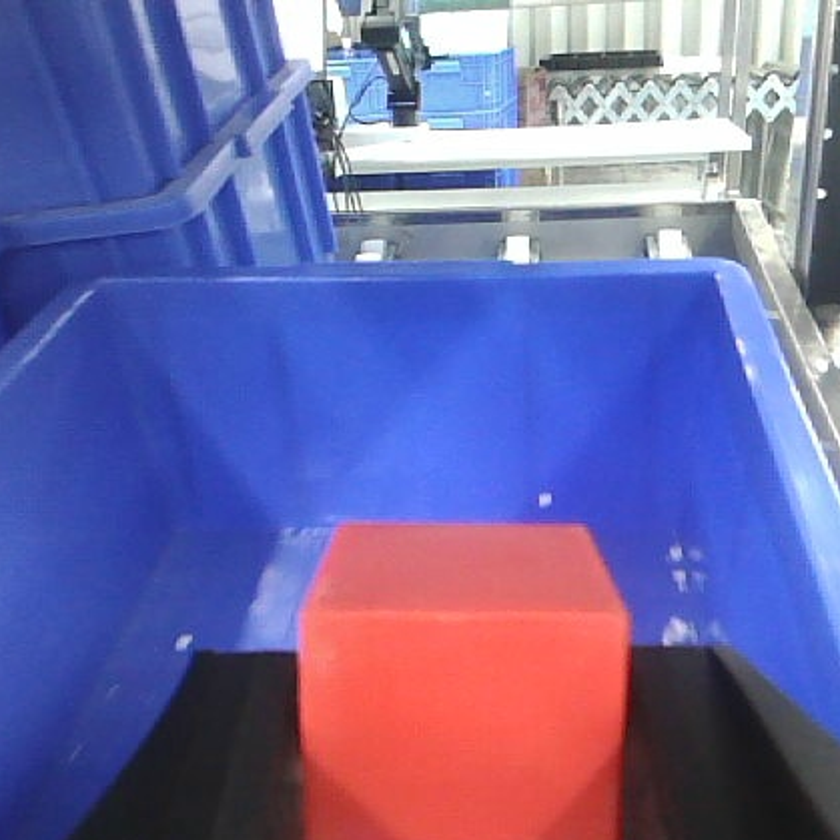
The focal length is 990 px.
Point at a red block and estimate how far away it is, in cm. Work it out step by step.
Pixel: (464, 680)
Opposite edges: (299, 713), (624, 713)
Apparent size = 624 - 299 = 325 px
True size ≈ 3.5 cm
Distance from the camera = focal length × true size / apparent size = 990 × 3.5 / 325 = 10.7 cm
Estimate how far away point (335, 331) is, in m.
0.55
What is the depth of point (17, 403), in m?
0.46
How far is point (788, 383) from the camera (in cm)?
41.6
